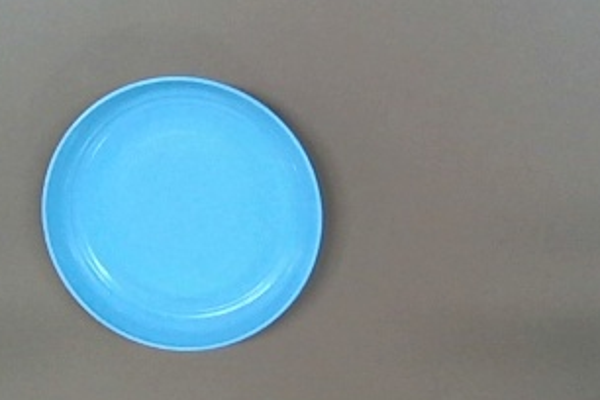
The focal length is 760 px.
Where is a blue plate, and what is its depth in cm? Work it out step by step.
Location: (183, 214)
Endpoints: (42, 213), (322, 213)
Apparent span = 322 - 42 = 280 px
True span ≈ 20.2 cm
Distance = focal length × true span / apparent span = 760 × 20.2 / 280 = 54.8 cm
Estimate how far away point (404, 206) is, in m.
0.55
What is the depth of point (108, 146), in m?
0.55
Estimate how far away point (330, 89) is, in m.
0.54
